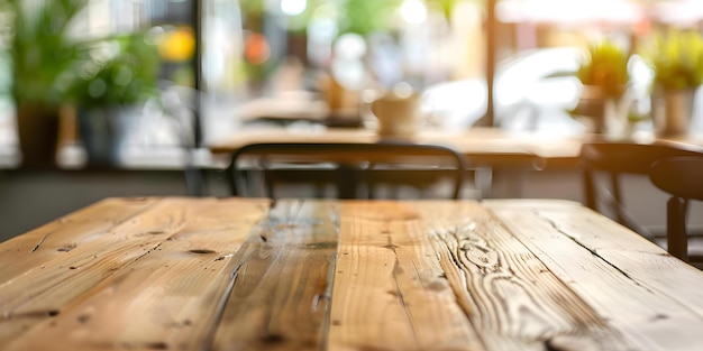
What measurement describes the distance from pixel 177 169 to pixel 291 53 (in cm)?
197

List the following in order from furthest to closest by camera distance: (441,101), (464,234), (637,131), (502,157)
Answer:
(441,101) → (637,131) → (502,157) → (464,234)

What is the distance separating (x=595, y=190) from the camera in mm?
2248

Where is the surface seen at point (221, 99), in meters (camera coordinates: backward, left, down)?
(-6.43, 0.92, -0.54)

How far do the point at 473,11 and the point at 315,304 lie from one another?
13.7ft

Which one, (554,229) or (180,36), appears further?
(180,36)

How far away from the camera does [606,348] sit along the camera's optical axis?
811 mm

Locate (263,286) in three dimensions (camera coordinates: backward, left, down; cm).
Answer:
(-103, 10, 13)

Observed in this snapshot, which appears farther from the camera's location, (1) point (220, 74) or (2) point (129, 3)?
(1) point (220, 74)

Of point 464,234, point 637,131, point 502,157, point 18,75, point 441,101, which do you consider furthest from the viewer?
point 441,101

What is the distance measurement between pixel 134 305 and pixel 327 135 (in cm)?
209

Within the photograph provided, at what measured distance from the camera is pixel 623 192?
4602mm

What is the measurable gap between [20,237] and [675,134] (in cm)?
255

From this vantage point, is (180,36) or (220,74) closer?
(180,36)

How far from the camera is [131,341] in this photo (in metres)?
0.82

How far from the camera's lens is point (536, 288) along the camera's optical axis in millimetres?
1041

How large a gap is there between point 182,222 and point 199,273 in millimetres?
431

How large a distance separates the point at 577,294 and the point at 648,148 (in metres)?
1.06

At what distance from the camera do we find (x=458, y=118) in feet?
18.8

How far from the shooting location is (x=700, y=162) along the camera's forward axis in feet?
5.53

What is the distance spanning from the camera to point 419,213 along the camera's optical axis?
5.38 feet

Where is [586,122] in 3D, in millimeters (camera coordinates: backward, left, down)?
(-3191, -825, -185)

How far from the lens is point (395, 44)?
604cm
